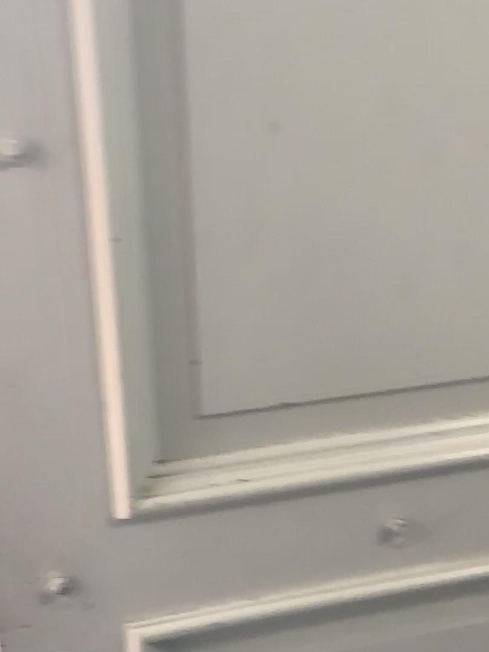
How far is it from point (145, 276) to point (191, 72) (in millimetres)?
181

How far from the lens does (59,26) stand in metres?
0.77

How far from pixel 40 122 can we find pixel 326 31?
10.1 inches

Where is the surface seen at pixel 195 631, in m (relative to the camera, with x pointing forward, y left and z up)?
(0.97, 0.05, -0.31)

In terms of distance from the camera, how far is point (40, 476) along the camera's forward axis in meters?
0.88

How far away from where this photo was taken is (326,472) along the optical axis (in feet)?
3.11

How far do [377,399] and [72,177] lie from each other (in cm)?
38

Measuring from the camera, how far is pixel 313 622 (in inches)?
40.6

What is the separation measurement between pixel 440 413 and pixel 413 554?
0.15m

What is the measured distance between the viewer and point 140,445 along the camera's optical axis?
90 centimetres

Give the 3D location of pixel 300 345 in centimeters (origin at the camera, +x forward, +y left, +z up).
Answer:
(92, -5, -2)

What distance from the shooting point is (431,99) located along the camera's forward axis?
0.88 m

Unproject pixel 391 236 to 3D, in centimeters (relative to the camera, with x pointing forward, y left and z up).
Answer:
(91, -14, 8)

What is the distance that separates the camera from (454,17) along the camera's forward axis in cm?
86

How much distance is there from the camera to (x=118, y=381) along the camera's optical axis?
856 millimetres

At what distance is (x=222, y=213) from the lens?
86 cm
